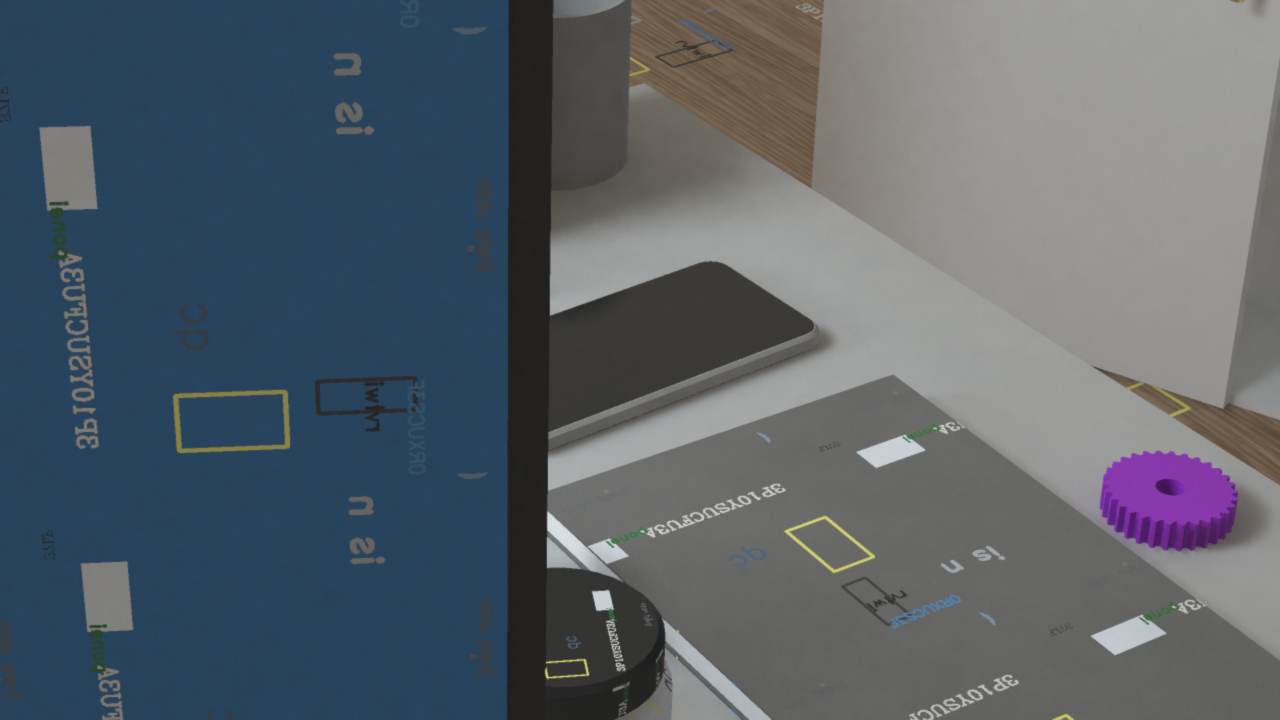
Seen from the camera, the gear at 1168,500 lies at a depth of 1026 mm.
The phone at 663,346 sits 1117 mm from the camera.
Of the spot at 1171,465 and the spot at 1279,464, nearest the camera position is the spot at 1171,465.
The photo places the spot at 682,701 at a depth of 936 mm.
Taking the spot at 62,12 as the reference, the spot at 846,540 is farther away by 451 mm.
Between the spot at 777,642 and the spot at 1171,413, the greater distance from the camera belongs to the spot at 1171,413.
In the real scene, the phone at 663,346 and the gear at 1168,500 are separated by 214 mm, point to point.
